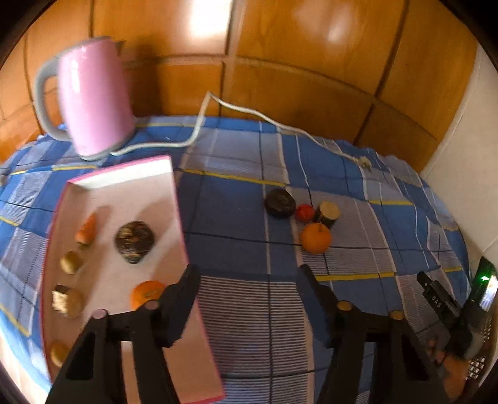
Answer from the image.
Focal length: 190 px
The true width of the dark round fruit at pixel [279, 202] is 4.1 centimetres.
In the real scene, the dark round fruit at pixel [279, 202] and the pink kettle at pixel [96, 125] are separated by 33.9 centimetres, point to point.
